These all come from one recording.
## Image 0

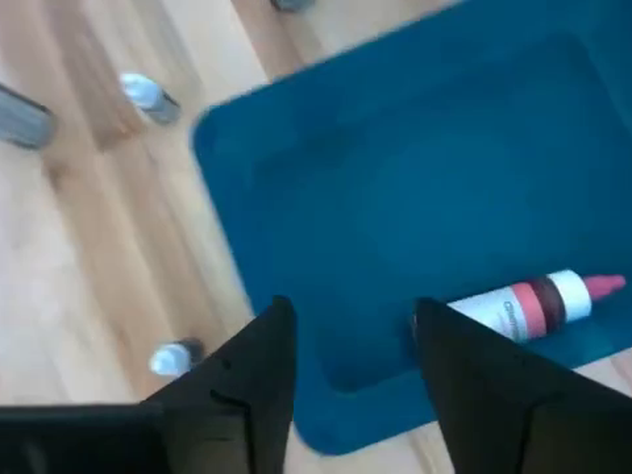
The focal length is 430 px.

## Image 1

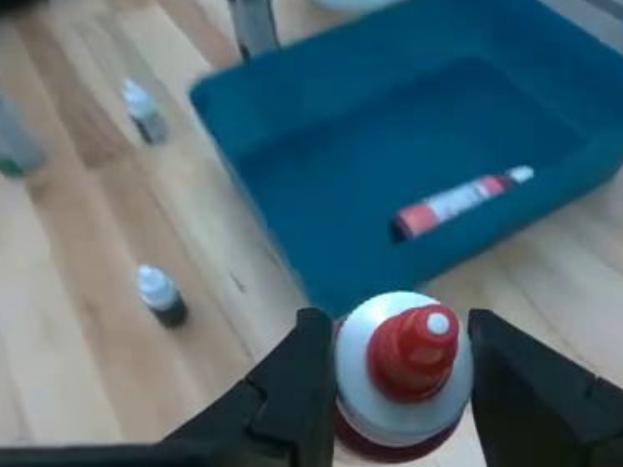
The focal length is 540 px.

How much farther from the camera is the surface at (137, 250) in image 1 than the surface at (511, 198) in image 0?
10.2 cm
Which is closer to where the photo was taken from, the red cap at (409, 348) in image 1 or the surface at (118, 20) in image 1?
the red cap at (409, 348) in image 1
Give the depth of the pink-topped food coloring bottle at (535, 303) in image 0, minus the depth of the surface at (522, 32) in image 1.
-17.6 cm
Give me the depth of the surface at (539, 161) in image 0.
26.7 cm
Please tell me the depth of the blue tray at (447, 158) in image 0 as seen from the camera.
27.5 cm
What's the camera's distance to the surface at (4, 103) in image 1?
39.3 cm
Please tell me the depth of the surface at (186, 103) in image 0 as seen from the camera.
30.1 cm
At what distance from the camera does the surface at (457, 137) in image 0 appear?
27.5 cm
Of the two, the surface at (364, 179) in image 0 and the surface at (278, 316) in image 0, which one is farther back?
the surface at (364, 179) in image 0
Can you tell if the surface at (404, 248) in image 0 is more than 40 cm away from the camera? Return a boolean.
false
